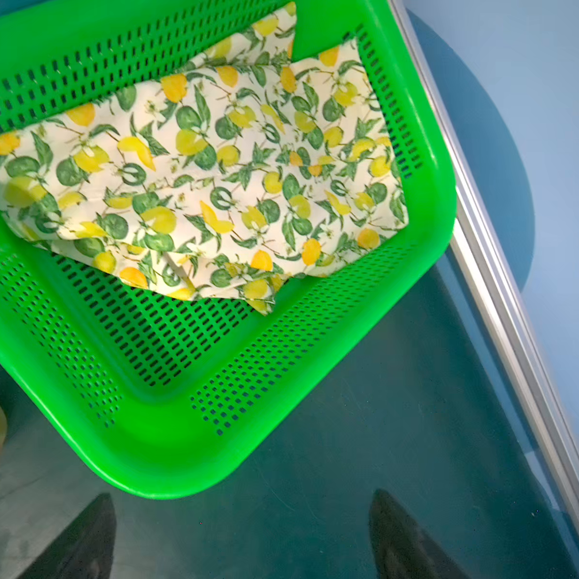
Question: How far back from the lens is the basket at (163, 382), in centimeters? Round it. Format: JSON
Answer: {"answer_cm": 29}

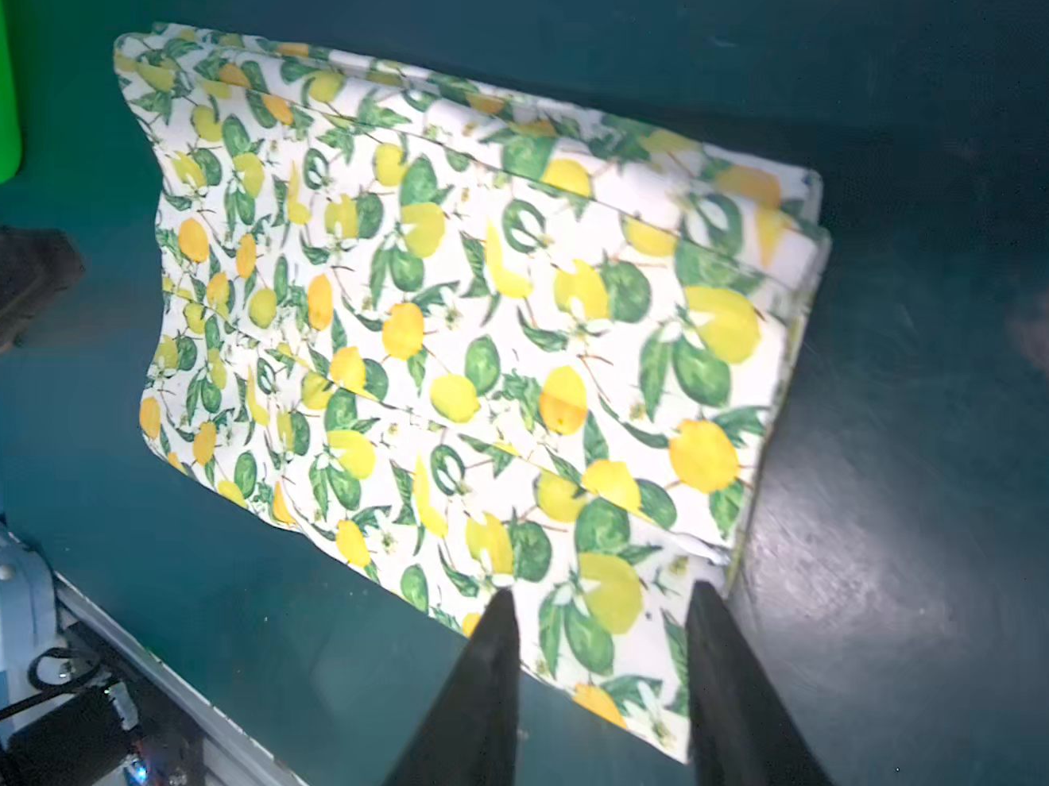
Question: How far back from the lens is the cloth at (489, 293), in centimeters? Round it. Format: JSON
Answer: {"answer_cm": 19}

